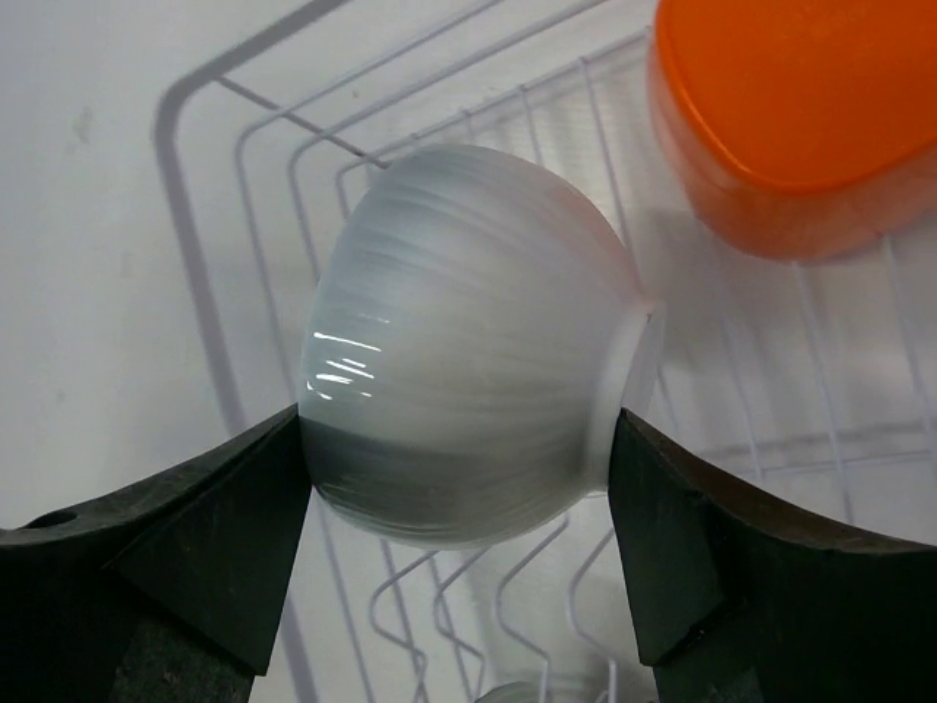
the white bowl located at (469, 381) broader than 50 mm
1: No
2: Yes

2

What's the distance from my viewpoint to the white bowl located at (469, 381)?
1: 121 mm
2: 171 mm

1

